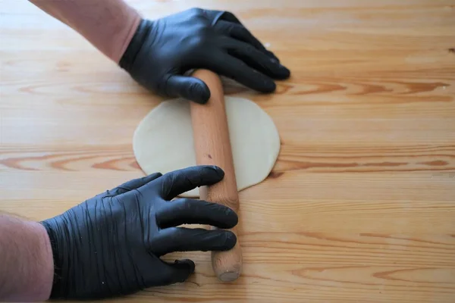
the wooden rolling pin width (mm): 37
the black latex glove at pixel [136, 235] width (mm): 102
larger physical object the wooden rolling pin or the flattened dough: wooden rolling pin
the wooden rolling pin depth from viewpoint (mm): 708
